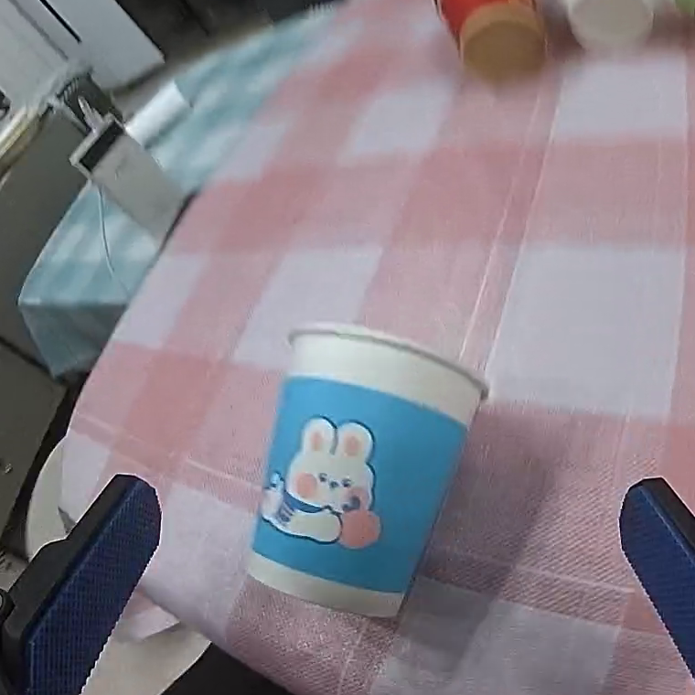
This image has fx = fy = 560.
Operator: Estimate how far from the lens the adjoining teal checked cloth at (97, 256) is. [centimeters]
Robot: 72.3 cm
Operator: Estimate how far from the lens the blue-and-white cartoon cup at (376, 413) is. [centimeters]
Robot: 15.4 cm
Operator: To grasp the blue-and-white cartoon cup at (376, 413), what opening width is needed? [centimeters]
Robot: 5.5 cm
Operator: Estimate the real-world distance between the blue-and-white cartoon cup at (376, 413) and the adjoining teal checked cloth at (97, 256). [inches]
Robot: 28.1 in
